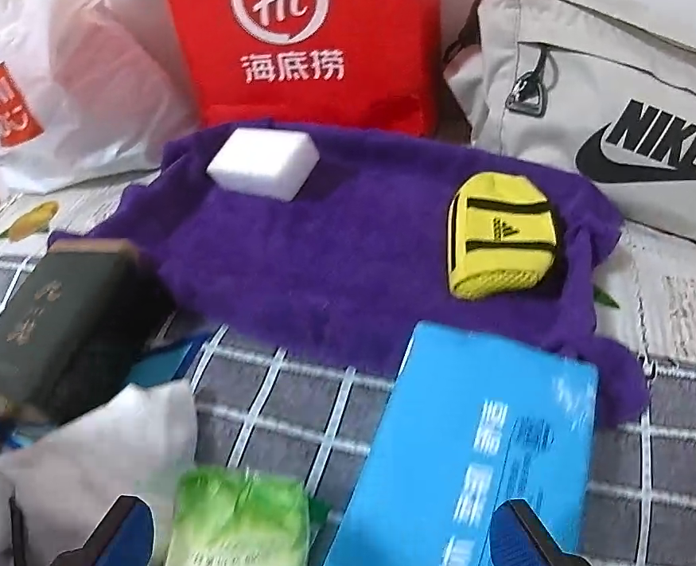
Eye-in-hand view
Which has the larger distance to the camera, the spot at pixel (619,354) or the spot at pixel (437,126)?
the spot at pixel (437,126)
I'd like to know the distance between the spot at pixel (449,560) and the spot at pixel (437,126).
approx. 0.396 meters
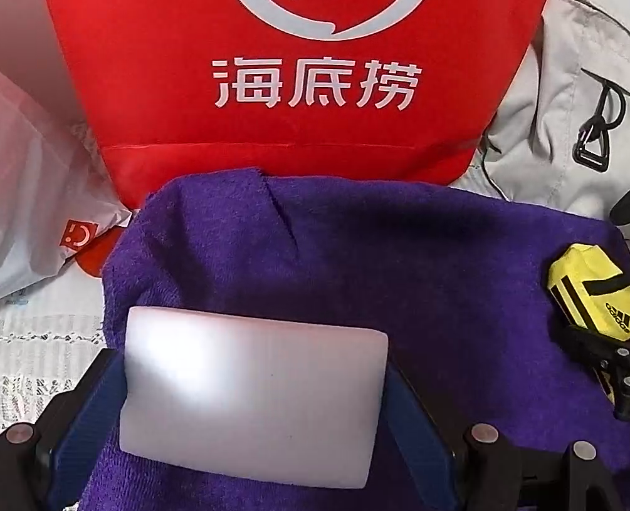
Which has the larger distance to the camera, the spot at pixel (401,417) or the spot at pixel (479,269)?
the spot at pixel (479,269)
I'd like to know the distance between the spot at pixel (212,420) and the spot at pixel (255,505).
approx. 0.074 meters
